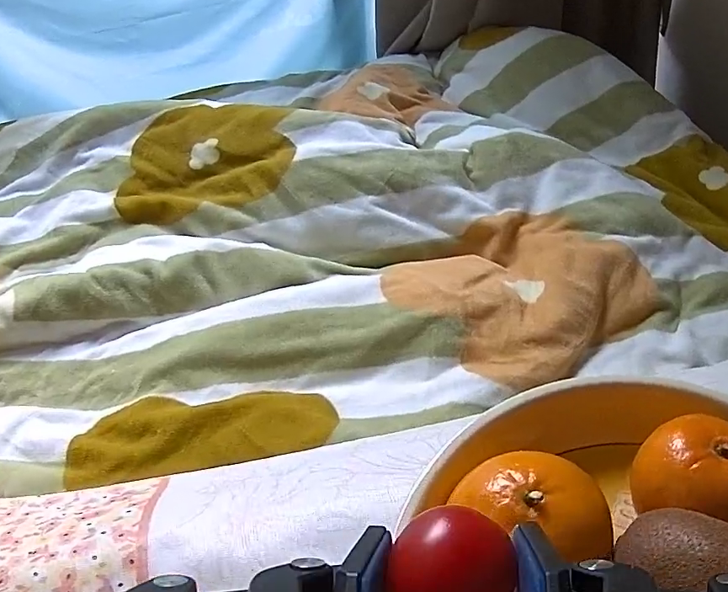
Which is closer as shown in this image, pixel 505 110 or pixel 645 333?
pixel 645 333

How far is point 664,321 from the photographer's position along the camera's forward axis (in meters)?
0.601

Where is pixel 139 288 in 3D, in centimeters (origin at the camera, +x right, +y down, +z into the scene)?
(-25.4, -1.5, 68.0)

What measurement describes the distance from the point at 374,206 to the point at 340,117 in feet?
0.574

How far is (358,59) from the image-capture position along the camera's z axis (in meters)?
1.379

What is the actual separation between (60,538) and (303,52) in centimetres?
126.8

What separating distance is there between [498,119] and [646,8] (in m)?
0.540

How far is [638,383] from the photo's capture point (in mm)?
255

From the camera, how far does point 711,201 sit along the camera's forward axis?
746mm

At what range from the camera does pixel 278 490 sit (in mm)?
280

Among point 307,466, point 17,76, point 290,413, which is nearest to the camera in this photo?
point 307,466

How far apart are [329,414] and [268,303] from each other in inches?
6.14

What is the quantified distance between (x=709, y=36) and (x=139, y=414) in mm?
1218

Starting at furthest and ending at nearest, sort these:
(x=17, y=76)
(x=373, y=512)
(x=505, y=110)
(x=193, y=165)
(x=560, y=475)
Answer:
(x=17, y=76)
(x=505, y=110)
(x=193, y=165)
(x=373, y=512)
(x=560, y=475)

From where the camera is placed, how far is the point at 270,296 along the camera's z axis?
0.637 meters

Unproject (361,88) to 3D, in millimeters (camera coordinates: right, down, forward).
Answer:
(-12, -351, 1025)

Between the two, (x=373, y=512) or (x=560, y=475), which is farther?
(x=373, y=512)

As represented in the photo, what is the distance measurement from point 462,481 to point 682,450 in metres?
0.085

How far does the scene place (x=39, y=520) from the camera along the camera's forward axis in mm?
281

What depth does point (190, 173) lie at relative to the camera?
0.830m

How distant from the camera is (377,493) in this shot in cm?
26.8

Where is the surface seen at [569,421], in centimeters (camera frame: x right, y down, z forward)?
(8.9, 5.3, 25.8)

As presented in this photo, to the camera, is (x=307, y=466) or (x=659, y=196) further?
(x=659, y=196)
